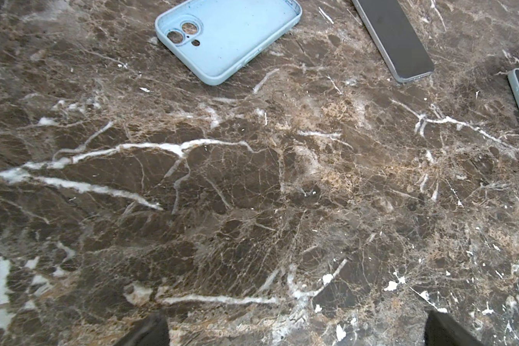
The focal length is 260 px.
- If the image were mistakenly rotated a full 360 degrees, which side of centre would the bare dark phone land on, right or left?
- right
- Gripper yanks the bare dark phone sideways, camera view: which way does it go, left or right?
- left
